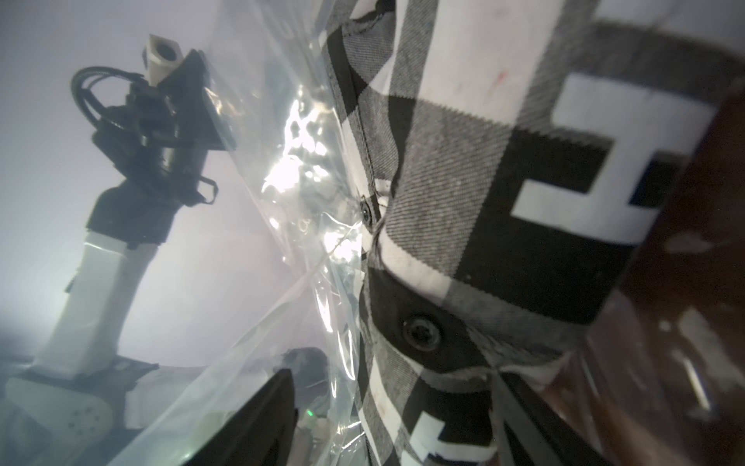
- Which way to the black-and-white checked shirt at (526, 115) from the tool tip, left or right?
- Right
